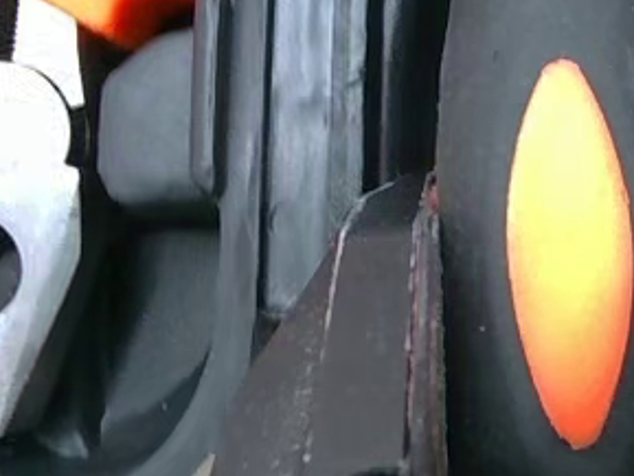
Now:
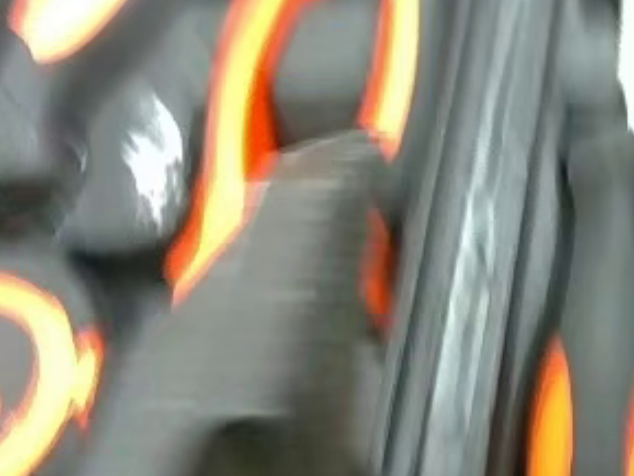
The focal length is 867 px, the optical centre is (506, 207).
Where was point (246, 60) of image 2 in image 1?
out of view
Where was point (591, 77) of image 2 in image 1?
out of view
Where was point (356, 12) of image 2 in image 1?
out of view
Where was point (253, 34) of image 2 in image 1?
out of view
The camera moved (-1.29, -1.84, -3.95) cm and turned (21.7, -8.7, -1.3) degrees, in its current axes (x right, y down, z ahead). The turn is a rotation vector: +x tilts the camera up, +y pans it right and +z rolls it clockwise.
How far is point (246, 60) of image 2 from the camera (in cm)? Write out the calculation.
Match in image 1: out of view, so can't triangulate
Depth: about 17.9 cm
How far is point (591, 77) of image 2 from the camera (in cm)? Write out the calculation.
Match in image 1: out of view, so can't triangulate
Depth: about 16.1 cm
